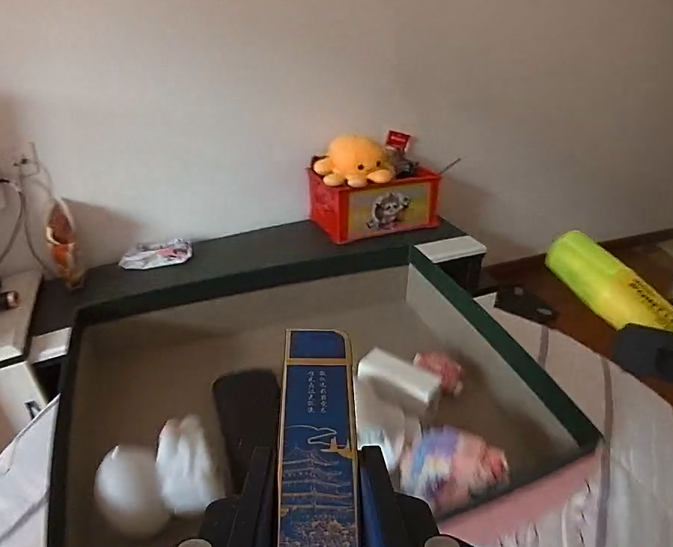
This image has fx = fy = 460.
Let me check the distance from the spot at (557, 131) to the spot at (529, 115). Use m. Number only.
0.19
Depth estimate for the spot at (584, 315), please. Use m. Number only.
1.67
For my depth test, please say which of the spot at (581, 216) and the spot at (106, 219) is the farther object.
spot at (581, 216)
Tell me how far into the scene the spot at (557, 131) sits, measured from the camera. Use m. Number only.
1.68
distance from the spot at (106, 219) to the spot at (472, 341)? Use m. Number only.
1.11
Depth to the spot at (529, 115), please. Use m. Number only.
1.59
